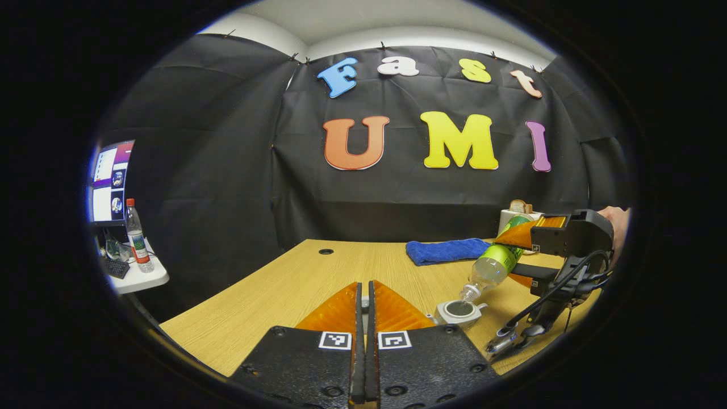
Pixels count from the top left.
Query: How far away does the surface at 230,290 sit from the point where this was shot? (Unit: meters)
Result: 0.270 m
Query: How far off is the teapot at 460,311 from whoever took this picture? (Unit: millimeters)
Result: 179 mm
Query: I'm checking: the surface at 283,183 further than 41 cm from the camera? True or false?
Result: true
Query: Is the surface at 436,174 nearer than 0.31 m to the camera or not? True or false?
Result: false
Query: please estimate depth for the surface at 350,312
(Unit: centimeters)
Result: 9.8 cm
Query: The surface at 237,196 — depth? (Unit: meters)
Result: 0.623 m
